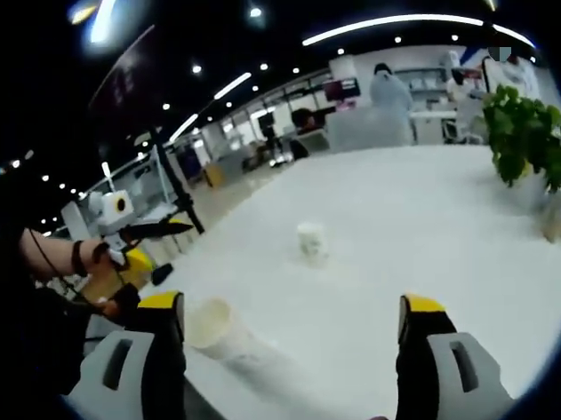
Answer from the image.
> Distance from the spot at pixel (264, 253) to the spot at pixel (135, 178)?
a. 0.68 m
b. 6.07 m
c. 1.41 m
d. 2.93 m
b
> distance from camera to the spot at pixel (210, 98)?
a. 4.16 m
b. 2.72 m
a
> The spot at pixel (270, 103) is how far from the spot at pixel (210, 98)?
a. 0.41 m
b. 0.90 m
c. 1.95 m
c
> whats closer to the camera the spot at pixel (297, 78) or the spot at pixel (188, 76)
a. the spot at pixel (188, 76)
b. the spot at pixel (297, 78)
a
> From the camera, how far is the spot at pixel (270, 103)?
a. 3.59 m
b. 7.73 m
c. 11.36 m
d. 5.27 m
d
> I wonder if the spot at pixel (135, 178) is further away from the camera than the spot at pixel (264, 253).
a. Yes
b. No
a
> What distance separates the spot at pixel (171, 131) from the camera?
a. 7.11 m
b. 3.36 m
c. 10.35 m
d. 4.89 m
d
